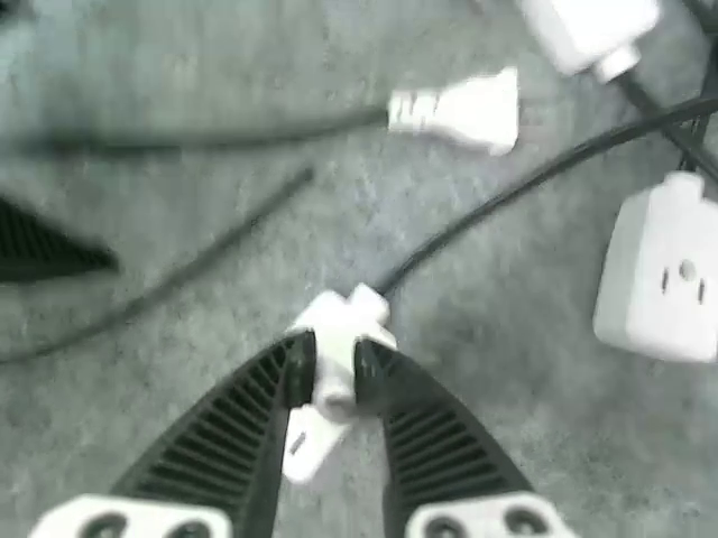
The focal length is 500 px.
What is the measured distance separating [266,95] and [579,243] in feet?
0.342

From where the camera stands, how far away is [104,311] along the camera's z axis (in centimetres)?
14.5

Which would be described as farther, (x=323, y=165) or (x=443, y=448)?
(x=323, y=165)

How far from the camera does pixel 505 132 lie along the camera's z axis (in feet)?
0.503

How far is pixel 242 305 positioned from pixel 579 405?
109 mm

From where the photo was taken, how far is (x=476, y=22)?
0.496ft

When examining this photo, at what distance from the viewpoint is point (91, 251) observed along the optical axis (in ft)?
0.469

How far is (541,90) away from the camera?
6.06 inches

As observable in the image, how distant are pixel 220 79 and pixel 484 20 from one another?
79 mm

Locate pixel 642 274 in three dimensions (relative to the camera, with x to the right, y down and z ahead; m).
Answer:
(0.079, 0.001, 0.148)

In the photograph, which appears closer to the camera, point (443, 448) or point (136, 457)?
point (443, 448)

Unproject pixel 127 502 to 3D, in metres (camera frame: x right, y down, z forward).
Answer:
(-0.035, 0.034, 0.073)

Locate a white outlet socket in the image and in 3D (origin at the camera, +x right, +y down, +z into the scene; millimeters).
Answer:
(661, 276), at (85, 2, 149)

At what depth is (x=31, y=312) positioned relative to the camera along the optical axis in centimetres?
14.3

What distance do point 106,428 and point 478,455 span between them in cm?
11.2

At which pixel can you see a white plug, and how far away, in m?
(325, 399), 0.123 m

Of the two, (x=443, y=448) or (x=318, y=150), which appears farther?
(x=318, y=150)

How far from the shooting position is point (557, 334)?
158mm

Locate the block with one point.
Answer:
[585, 28]

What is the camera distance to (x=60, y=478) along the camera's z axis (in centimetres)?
14.6
